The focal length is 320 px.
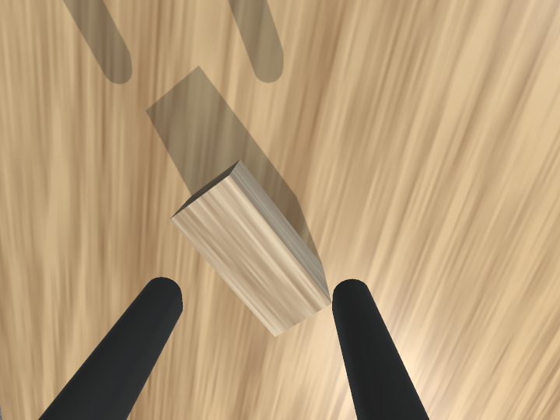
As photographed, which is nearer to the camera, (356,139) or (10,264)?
(356,139)

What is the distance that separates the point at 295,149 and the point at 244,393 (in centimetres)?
17.0

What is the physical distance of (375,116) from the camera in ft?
0.525

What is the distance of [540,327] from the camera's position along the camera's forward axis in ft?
0.659

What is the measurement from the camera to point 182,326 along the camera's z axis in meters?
0.204

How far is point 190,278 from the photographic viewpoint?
7.56 inches

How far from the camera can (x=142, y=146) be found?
0.545 ft

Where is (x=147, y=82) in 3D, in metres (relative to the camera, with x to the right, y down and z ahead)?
(-0.064, -0.062, 0.156)

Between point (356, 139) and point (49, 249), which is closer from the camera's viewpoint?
point (356, 139)

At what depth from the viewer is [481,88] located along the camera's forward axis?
15.5cm

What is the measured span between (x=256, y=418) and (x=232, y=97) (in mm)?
216

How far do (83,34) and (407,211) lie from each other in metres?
0.183

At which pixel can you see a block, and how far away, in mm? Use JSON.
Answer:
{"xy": [254, 249], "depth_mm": 145}

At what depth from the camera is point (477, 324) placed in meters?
0.201

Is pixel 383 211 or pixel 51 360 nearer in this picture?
pixel 383 211

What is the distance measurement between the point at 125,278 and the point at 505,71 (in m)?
0.230

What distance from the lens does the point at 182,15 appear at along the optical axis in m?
0.146

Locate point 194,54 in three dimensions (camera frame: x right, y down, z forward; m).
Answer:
(-0.040, -0.074, 0.151)
